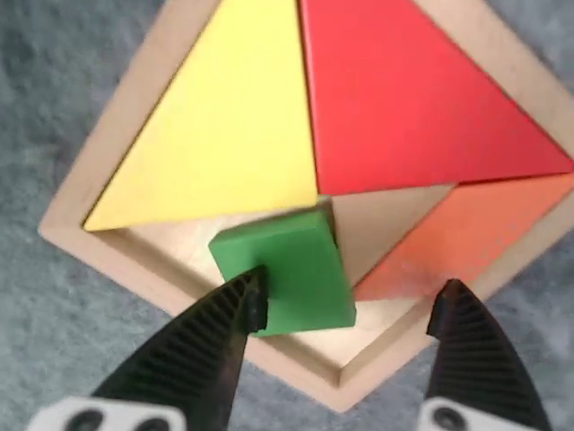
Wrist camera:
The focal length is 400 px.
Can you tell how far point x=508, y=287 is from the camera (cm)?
about 13.3 cm
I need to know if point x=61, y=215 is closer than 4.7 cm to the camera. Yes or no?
no
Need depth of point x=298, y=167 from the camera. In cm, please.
about 10.7 cm
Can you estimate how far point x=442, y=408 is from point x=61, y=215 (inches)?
about 4.2 in
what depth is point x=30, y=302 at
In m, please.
about 0.136 m
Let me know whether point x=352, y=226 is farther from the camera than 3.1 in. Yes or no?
yes
